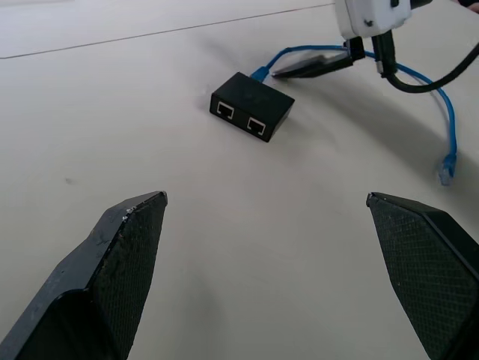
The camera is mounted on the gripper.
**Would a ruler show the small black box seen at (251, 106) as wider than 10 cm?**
No.

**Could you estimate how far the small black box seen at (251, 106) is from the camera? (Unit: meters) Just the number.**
0.218

